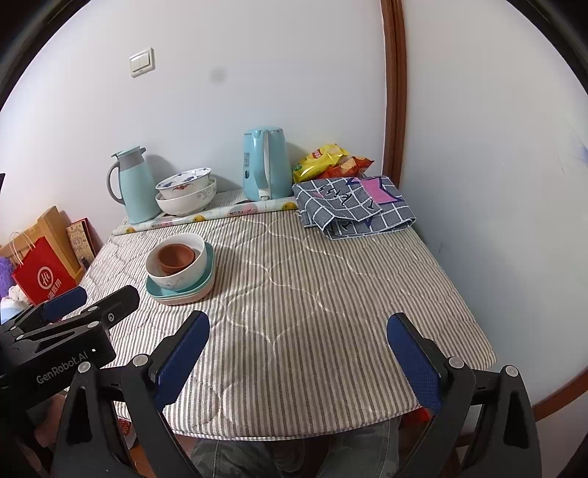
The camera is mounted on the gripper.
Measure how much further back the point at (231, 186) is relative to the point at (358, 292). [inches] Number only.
14.1
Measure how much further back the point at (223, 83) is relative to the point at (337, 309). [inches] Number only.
6.9
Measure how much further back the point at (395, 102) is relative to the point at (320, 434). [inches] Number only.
14.4
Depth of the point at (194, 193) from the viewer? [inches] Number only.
21.1
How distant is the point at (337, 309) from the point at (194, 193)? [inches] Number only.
18.0
